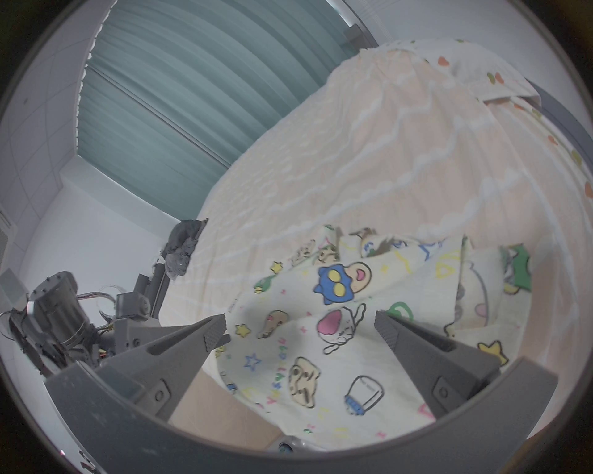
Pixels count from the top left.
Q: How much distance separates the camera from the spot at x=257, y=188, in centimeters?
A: 55.1 centimeters
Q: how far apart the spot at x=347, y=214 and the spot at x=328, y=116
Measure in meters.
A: 0.387 meters
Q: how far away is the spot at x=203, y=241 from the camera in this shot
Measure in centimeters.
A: 77.4 centimeters
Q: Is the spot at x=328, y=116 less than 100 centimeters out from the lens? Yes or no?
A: Yes
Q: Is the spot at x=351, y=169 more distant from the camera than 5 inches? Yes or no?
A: Yes
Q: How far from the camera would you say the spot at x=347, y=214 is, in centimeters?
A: 22.0 centimeters
